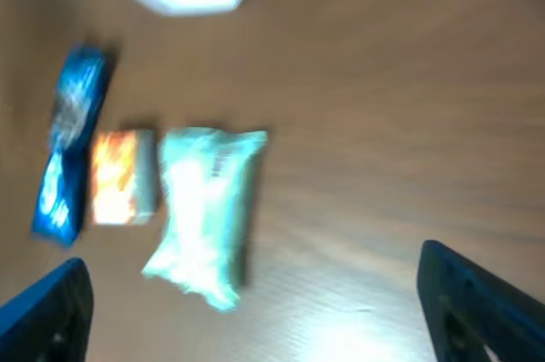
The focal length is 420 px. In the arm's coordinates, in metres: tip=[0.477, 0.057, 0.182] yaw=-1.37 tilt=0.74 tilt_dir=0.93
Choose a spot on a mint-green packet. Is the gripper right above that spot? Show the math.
Mint-green packet: pixel (208, 154)
Where the gripper would land: (405, 216)
Gap right in the image ~ -0.130 m
Gap up in the image ~ 0.039 m
Image right, in the arm's axes = (cos(yaw), sin(yaw)) = (cos(-1.37), sin(-1.37)) = (0.199, -0.980)
Image up, in the arm's axes = (-sin(yaw), cos(yaw)) = (0.980, 0.199)
Move = gap right * image right + gap up * image up = -0.130 * (0.199, -0.980) + 0.039 * (0.980, 0.199) = (0.012, 0.135) m
Target = tip + move = (0.477, 0.057) + (0.012, 0.135) = (0.489, 0.192) m
Distance to move = sqrt(0.012**2 + 0.135**2) = 0.136 m
Lined up (within 0.02 m)? 0.136 >= 0.02, so no
